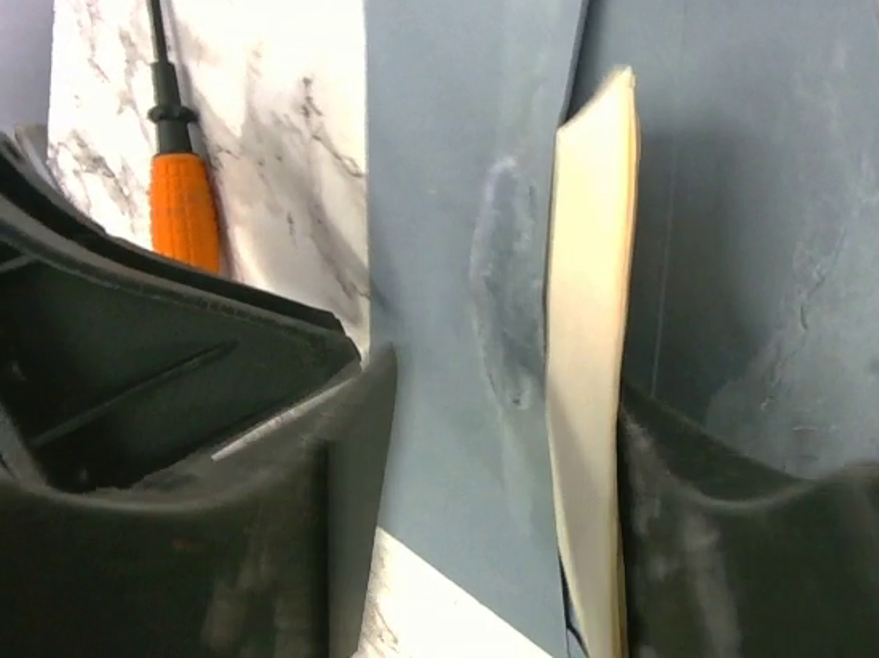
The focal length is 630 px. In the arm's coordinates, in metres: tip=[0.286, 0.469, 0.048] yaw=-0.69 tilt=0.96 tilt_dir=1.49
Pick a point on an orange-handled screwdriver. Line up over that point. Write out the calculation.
Orange-handled screwdriver: pixel (182, 210)
Where the gripper would land: (554, 341)
Error right in the image ~ -0.183 m
Error up in the image ~ 0.036 m
Image right, in the arm's axes = (cos(yaw), sin(yaw)) = (cos(-0.69), sin(-0.69)) = (0.771, -0.637)
Image up, in the arm's axes = (-sin(yaw), cos(yaw)) = (0.637, 0.771)
Move = error right * image right + error up * image up = -0.183 * (0.771, -0.637) + 0.036 * (0.637, 0.771) = (-0.118, 0.144) m
New position = tip + move = (0.286, 0.469) + (-0.118, 0.144) = (0.168, 0.613) m
Length of the move = sqrt((-0.118)**2 + 0.144**2) = 0.186 m
Lined up already (within 0.02 m)? 0.186 >= 0.02, so no
